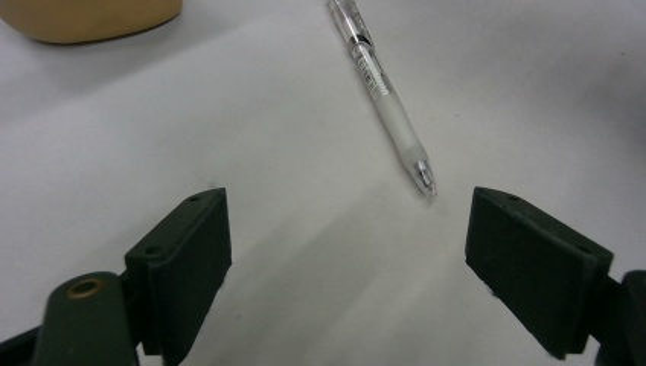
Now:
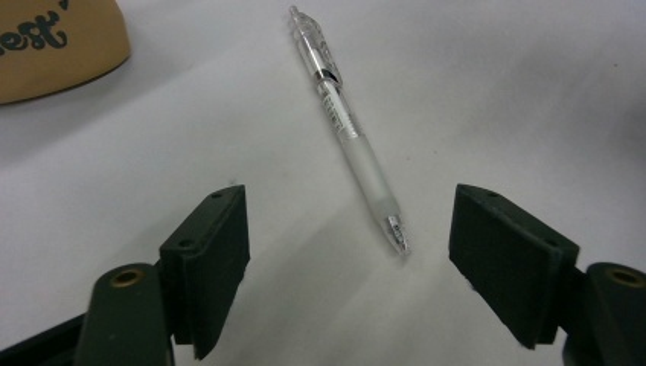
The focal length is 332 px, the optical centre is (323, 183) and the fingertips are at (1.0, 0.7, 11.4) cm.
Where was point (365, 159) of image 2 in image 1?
[395, 112]
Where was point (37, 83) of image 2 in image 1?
[103, 25]
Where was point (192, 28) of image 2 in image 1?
out of view
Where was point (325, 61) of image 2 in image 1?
[359, 28]
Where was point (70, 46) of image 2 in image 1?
out of view
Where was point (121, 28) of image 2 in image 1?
out of view
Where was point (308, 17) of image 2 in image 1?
out of view
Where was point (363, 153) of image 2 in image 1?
[393, 107]
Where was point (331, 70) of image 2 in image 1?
[365, 36]
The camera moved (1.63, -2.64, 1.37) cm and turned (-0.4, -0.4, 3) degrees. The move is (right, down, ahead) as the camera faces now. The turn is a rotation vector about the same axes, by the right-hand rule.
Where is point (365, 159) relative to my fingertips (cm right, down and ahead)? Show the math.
In image 1: (395, 112)
Lens distortion: small
With the camera's turn undone = (395, 112) rotated by (0.4, 0.4, -3) degrees = (394, 106)
Parallax in y = 106 - 159 = -53 px
Pixels from centre = 106 - 183 = -77 px
Depth = (focal length * move down - pixels from centre * move ahead) / parallax = (332 * (-2.64) - (-77) * 1.37) / (-53) = (-876.48 - (-105.49)) / (-53) = -770.99 / (-53) = 14.5 cm
Right of the camera = (x - centre x) * depth / focal length = (365 - 323) * 14.5 / 332 = 1.8 cm
Down from the camera = (y - centre y) * depth / focal length = (159 - 183) * 14.5 / 332 = -1.0 cm
From the fingertips = (right, down, depth) - fingertips = (1.8, -1.0, 14.5) - (1.0, 0.7, 11.4) = (0.8, -1.7, 3.1) cm
If I closed now, would that point be between the fingertips? no
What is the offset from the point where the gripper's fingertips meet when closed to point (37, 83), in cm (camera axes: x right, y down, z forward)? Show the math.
In image 1: (103, 25)
Lens distortion: small
With the camera's turn undone = (103, 25) rotated by (0.4, 0.4, -3) degrees = (98, 35)
Parallax in x = 98 - 37 = 61 px
Pixels from centre = 98 - 323 = -225 px
Depth = (focal length * move right - pixels from centre * move ahead) / parallax = (332 * 1.63 - (-225) * 1.37) / 61 = (541.16 - (-308.25)) / 61 = 849.41 / 61 = 13.9 cm
Right of the camera = (x - centre x) * depth / focal length = (37 - 323) * 13.9 / 332 = -12.0 cm
Down from the camera = (y - centre y) * depth / focal length = (83 - 183) * 13.9 / 332 = -4.2 cm
From the fingertips = (right, down, depth) - fingertips = (-12.0, -4.2, 13.9) - (1.0, 0.7, 11.4) = (-13.0, -4.9, 2.5) cm
If I closed now, would that point be between the fingertips? no
